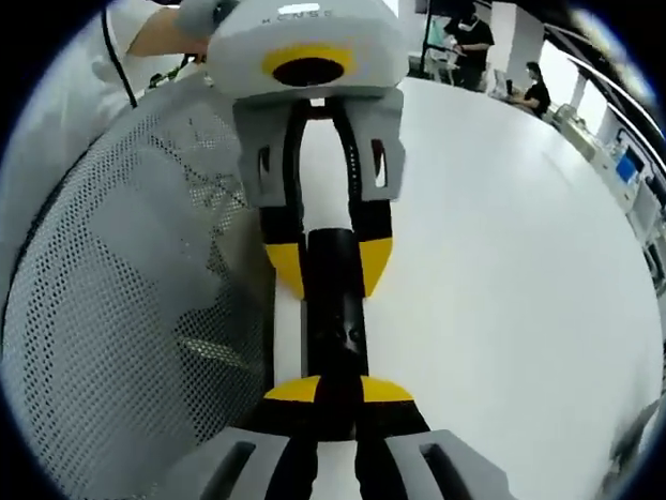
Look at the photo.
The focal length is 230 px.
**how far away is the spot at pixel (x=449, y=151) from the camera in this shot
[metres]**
It's 0.272 metres away.

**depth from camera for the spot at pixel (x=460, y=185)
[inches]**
It's roughly 9.0 inches from the lens.

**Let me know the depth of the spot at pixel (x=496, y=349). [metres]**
The spot at pixel (x=496, y=349) sits about 0.127 metres away.

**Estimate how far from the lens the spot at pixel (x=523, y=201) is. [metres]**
Roughly 0.217 metres from the viewpoint.

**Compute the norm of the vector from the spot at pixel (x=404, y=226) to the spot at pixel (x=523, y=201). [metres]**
The distance is about 0.195 metres.

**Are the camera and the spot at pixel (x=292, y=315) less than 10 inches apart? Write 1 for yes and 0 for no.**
1

